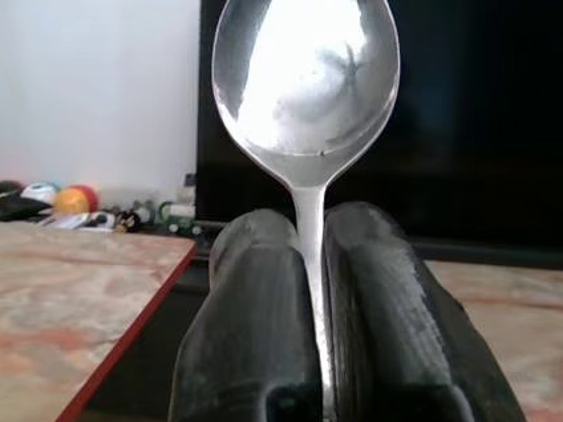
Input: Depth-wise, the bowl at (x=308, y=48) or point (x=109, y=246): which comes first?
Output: The bowl at (x=308, y=48)
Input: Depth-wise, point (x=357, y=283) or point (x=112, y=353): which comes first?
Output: Point (x=357, y=283)
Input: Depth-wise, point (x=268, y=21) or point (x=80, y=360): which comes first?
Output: Point (x=268, y=21)
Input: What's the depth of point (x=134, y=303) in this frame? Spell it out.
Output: Sixty-four centimetres
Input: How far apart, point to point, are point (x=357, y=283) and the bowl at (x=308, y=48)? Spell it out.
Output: Six centimetres
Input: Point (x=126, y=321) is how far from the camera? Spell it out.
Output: Fifty-nine centimetres
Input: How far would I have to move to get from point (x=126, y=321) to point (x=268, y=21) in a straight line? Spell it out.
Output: Fifty-three centimetres
